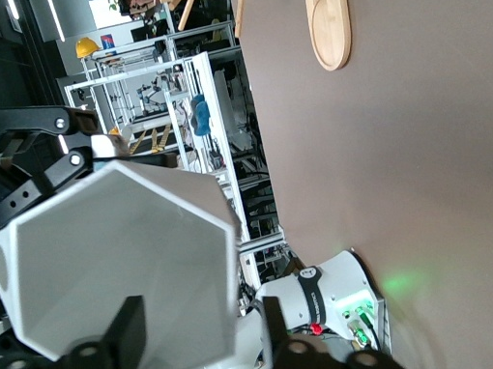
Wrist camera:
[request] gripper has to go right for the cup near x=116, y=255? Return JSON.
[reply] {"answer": false}
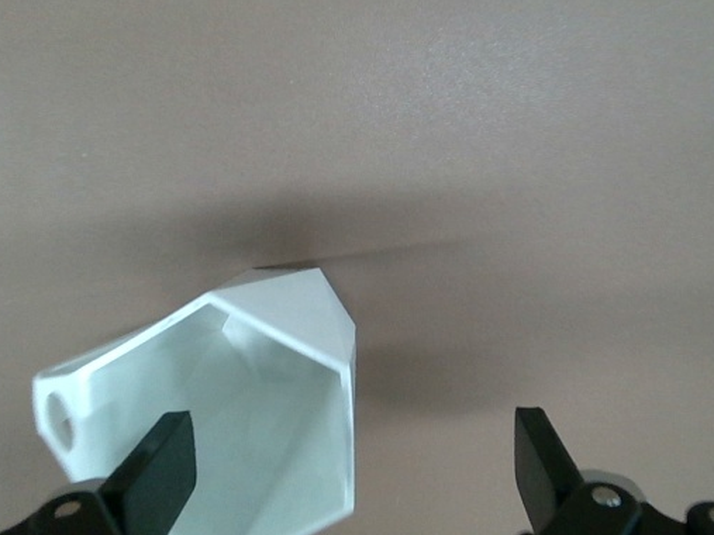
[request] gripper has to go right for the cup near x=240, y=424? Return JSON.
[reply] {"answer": false}
